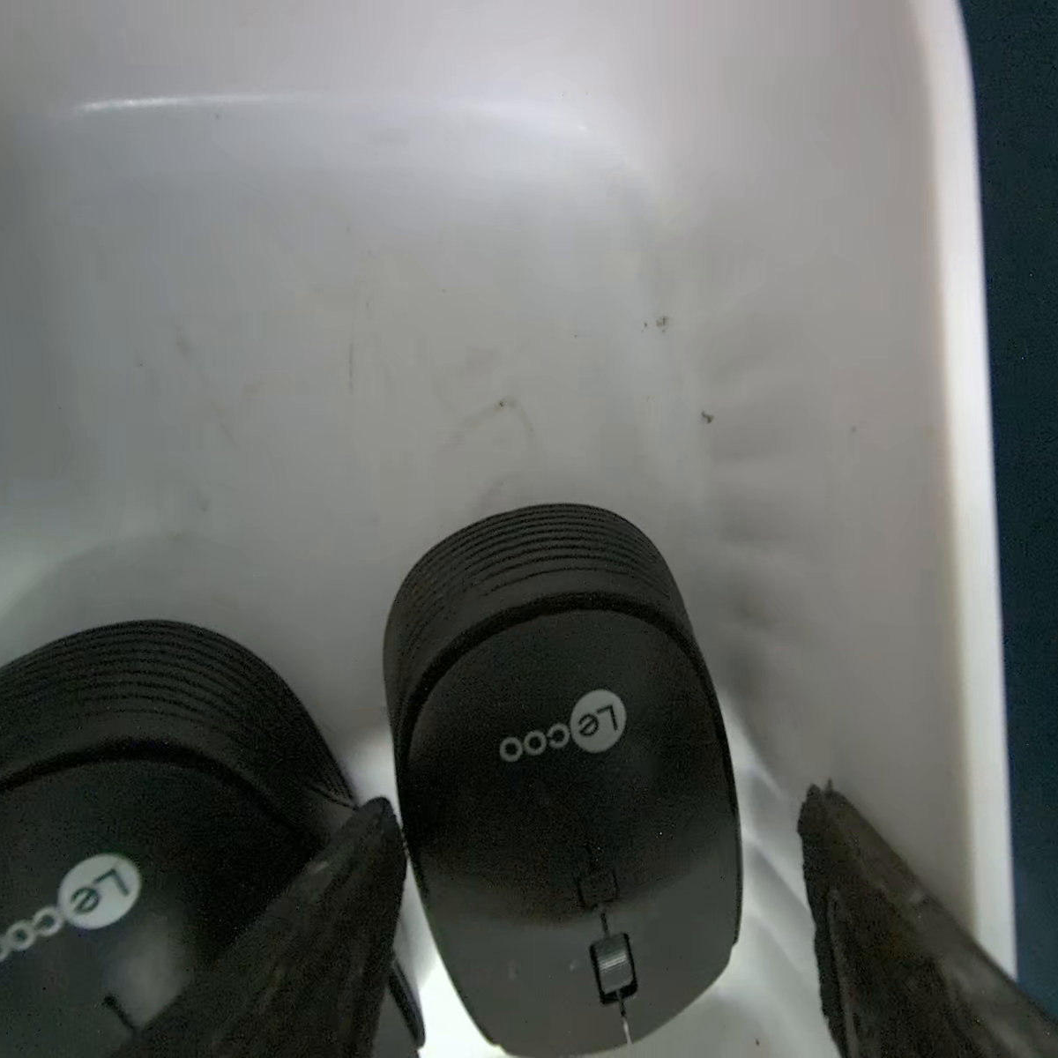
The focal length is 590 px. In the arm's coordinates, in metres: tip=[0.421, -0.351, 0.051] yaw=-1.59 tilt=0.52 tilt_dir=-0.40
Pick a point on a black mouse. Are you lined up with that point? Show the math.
Black mouse: at (562, 747)
Spot straight below the gripper: (604, 838)
Offset right in the image ≈ -0.007 m
Offset up in the image ≈ 0.016 m
Image right, in the arm's axes = (cos(yaw), sin(yaw)) = (cos(-1.59), sin(-1.59)) = (-0.019, -1.000)
Image up, in the arm's axes = (-sin(yaw), cos(yaw)) = (1.000, -0.019)
Move = offset right * image right + offset up * image up = -0.007 * (-0.019, -1.000) + 0.016 * (1.000, -0.019) = (0.016, 0.007) m
Target = tip + move = (0.421, -0.351) + (0.016, 0.007) = (0.437, -0.344) m
Length of the move = sqrt(0.016^2 + 0.007^2) = 0.017 m
Lined up (within 0.02 m)? 0.017 < 0.02, so yes
